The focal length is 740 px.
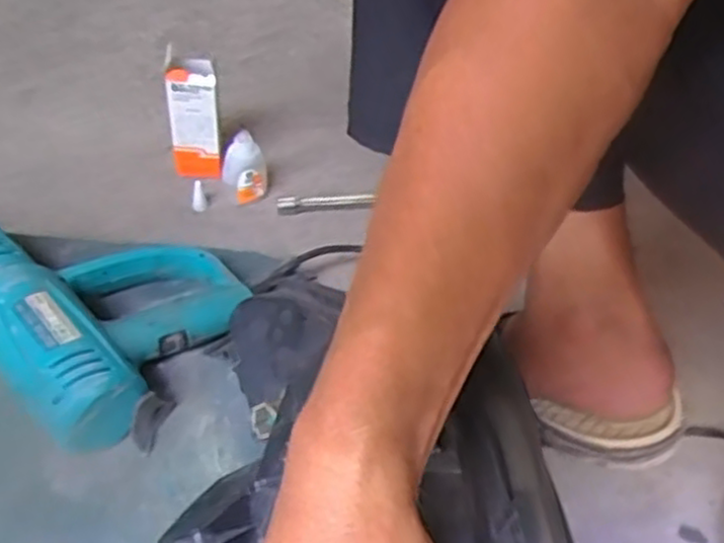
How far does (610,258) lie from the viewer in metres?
0.493

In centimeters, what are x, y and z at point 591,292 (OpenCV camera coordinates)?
(15.4, 1.4, 50.1)

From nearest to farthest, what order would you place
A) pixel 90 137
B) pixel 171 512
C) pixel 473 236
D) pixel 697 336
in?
pixel 473 236
pixel 171 512
pixel 697 336
pixel 90 137

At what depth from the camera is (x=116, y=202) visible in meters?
0.723

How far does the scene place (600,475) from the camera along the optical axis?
596mm

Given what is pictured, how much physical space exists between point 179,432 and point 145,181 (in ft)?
0.985

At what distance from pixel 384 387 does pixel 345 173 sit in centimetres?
57.1

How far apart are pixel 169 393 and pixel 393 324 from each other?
1.245 feet

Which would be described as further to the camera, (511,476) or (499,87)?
(511,476)

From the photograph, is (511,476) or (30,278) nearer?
(511,476)

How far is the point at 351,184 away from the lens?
769 mm

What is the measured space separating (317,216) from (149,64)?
29.5cm

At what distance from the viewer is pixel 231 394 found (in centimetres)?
55.8

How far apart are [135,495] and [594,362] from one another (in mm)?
334

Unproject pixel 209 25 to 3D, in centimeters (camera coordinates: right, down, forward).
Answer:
(-18.9, -30.4, 90.2)

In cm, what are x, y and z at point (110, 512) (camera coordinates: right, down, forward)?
(-17.4, 16.6, 50.6)

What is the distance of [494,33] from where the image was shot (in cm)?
25.7

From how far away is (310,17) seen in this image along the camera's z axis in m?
0.943

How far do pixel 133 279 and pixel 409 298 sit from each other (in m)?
0.415

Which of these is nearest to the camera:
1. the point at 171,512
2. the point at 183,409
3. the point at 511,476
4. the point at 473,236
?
the point at 473,236

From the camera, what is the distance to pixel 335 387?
9.03 inches

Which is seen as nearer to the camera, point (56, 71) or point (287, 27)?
point (56, 71)

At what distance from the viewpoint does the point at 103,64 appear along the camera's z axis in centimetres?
84.6
